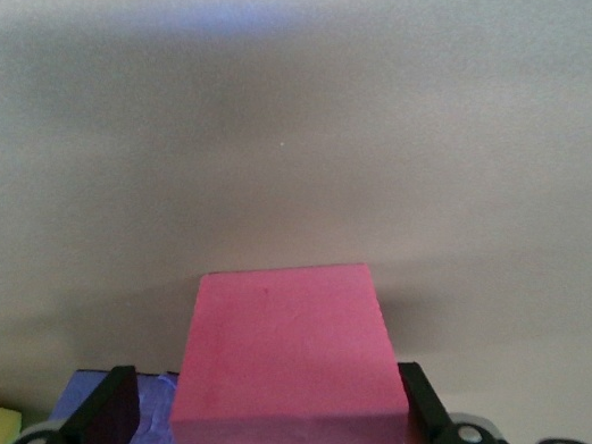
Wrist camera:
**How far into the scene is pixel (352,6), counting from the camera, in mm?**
Looks like 115 mm.

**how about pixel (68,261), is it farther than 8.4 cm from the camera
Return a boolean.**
true

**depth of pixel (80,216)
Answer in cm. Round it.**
The depth is 15 cm.

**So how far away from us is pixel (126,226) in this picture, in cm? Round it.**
15 cm.

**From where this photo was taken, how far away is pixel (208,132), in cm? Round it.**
It's about 13 cm away.

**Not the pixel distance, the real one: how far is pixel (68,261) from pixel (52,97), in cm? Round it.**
Roughly 6 cm.

